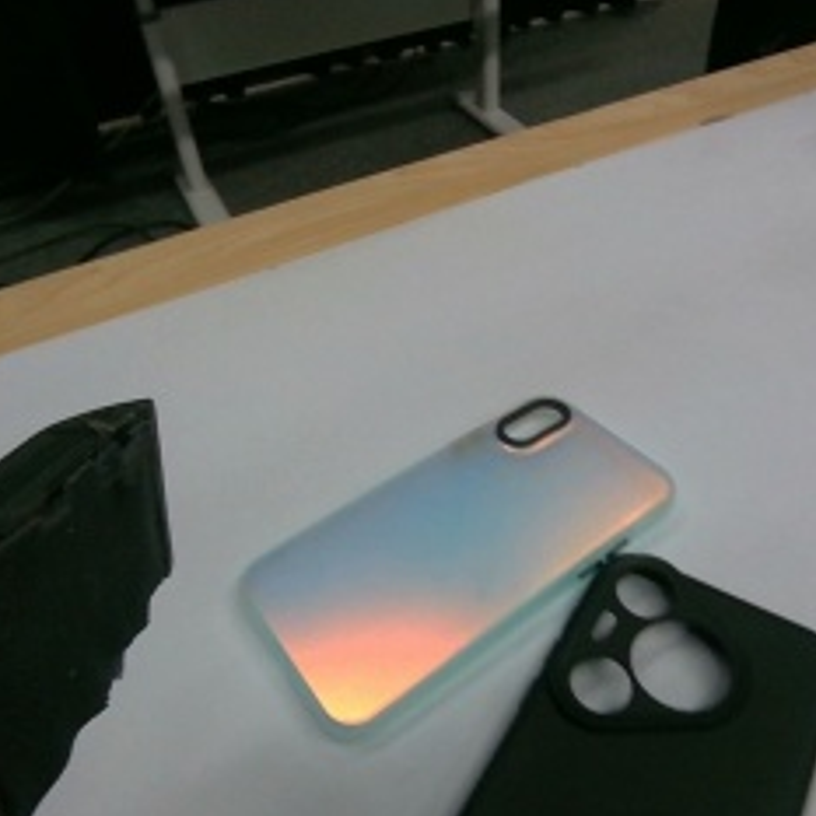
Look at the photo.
Direction check: does moving the black case located at <667, 702> to the iridescent case located at <457, 576> mean going left or right in the image? left
To place the iridescent case located at <457, 576> at the black case located at <667, 702>, would a person move it down or up in the picture? down
